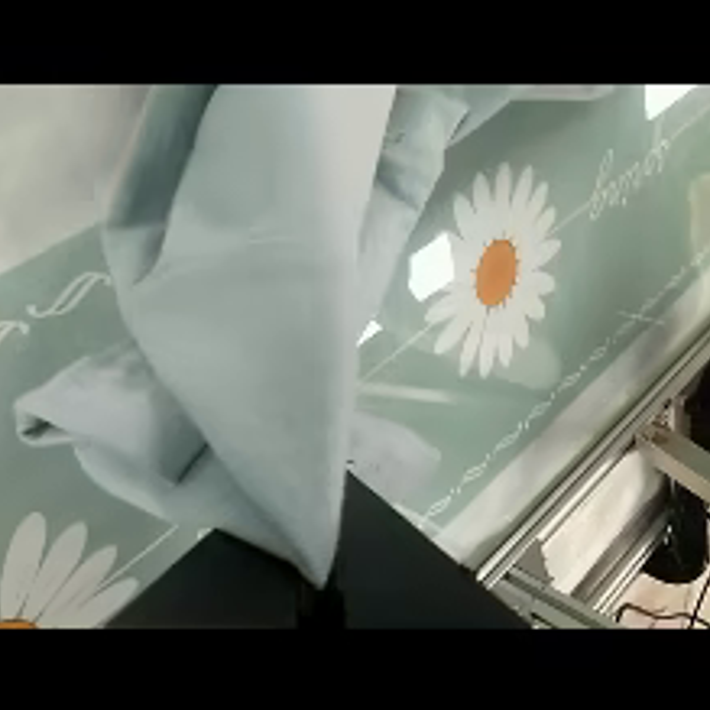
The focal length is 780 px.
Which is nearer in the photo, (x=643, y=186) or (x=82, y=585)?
(x=82, y=585)

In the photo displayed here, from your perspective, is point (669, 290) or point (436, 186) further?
point (669, 290)

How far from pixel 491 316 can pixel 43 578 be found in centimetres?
27.7

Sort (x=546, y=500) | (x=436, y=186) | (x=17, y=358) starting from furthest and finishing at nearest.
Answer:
(x=546, y=500) > (x=436, y=186) > (x=17, y=358)

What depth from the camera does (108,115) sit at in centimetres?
26.8

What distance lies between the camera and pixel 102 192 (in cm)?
27.3

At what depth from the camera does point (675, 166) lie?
0.564 m

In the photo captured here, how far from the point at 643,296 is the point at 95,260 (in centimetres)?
42.7

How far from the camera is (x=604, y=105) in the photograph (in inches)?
19.01

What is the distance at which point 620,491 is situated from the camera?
0.624m

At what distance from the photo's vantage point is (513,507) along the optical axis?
52.2cm

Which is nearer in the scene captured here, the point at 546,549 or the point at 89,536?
the point at 89,536

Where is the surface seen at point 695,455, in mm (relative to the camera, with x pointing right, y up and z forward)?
(255, -76, 592)

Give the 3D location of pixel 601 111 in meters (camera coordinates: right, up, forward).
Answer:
(0.150, 0.148, 0.483)

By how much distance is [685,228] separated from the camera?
0.597 m

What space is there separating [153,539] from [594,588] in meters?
0.430

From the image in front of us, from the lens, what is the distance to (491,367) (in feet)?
1.530

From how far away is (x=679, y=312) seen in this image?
2.046 ft

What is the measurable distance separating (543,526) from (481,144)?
10.50 inches

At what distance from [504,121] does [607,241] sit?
14.5 centimetres

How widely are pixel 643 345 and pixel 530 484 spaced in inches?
5.96

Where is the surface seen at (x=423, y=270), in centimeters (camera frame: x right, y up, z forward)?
(3.5, 4.4, 40.5)

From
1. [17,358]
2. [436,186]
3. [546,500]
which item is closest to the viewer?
[17,358]
